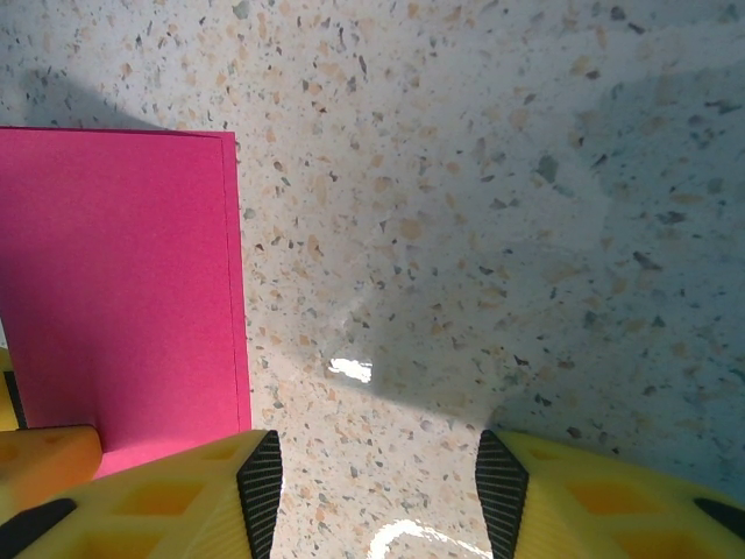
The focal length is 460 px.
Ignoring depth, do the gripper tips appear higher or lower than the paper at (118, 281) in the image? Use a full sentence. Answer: In the image, the gripper tips appear lower than the paper at (118, 281).
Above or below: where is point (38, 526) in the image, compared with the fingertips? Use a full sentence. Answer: Point (38, 526) appears below the fingertips in the image.
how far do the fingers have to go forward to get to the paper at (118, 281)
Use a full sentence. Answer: The fingertips would come level with the paper at (118, 281) after a forward move of 4.8 centimetres.
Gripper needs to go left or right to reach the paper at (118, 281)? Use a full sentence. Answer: The paper at (118, 281) lies to the gripper's left.
